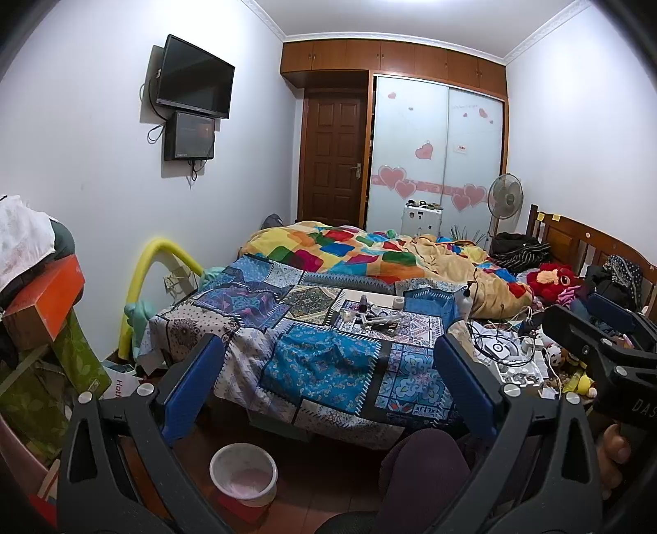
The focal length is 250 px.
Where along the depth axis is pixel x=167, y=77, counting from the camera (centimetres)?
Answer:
82.0 centimetres
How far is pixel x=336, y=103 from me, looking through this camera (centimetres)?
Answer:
277.2 centimetres
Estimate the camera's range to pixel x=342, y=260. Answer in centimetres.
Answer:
113.1 centimetres
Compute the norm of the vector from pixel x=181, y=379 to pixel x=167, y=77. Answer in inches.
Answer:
58.3 inches
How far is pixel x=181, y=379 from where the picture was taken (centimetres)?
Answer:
7.8 centimetres
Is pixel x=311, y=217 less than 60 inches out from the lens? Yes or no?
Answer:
no
